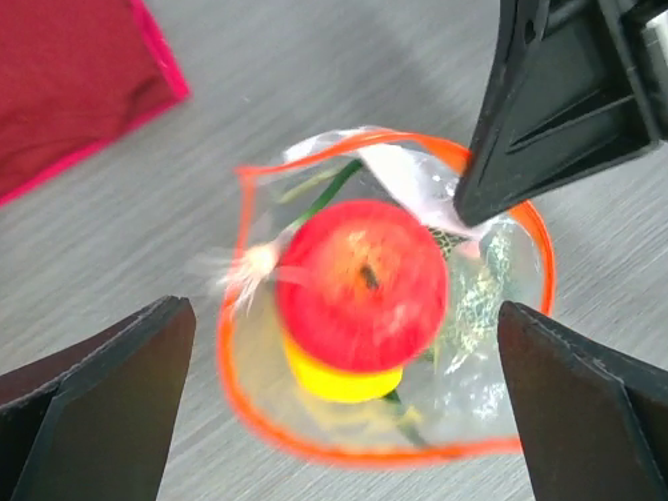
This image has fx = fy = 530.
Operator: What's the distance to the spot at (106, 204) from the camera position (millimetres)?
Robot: about 442 mm
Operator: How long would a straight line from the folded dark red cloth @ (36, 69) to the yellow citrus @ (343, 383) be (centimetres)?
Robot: about 36.4 cm
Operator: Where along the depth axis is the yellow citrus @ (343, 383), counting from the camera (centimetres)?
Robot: about 25.0 cm
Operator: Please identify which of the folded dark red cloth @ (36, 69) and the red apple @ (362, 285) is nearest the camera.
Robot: the red apple
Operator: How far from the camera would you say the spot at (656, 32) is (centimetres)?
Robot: about 16.1 cm
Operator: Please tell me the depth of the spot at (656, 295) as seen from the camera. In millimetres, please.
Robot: about 431 mm
